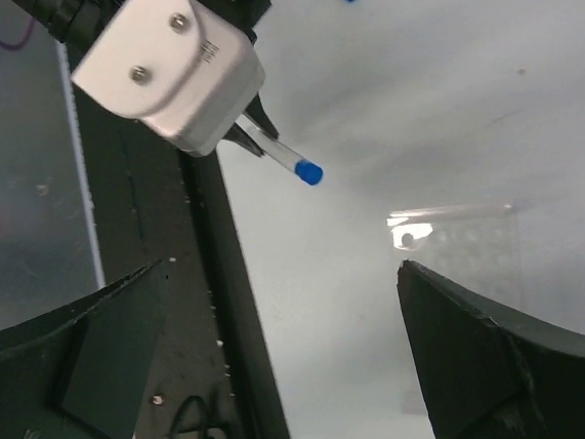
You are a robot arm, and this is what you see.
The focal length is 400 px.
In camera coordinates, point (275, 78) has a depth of 358 mm.
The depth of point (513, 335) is 79 mm.
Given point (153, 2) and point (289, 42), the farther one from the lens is point (289, 42).
